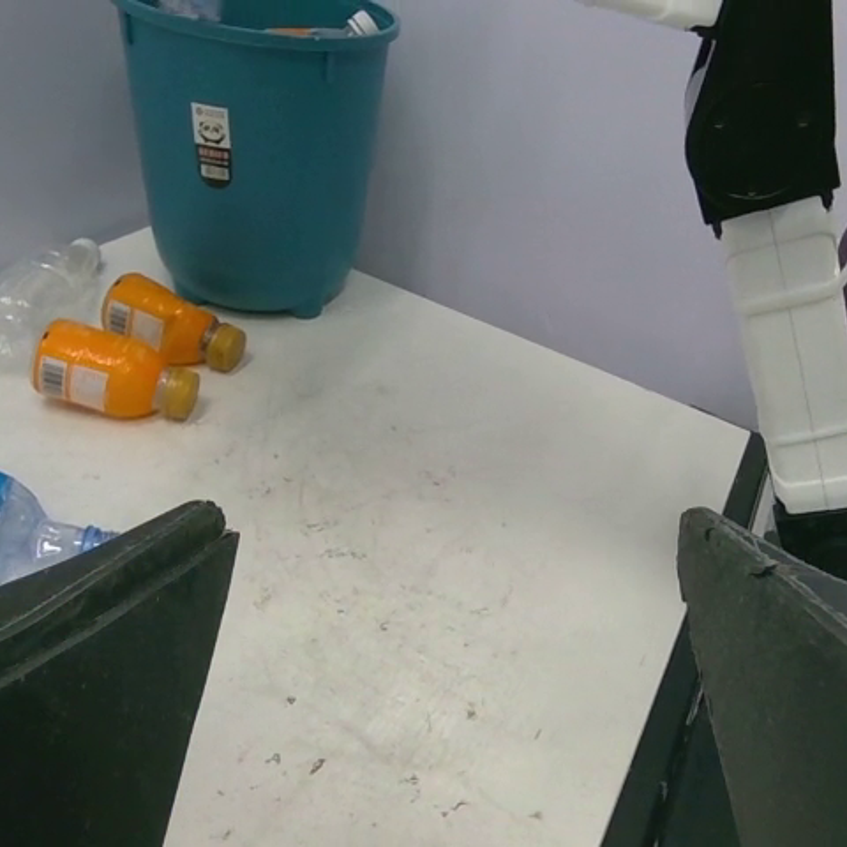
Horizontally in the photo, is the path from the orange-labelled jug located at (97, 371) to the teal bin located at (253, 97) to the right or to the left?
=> Right
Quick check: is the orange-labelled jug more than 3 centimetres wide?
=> Yes
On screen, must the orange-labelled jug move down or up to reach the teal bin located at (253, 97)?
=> Up
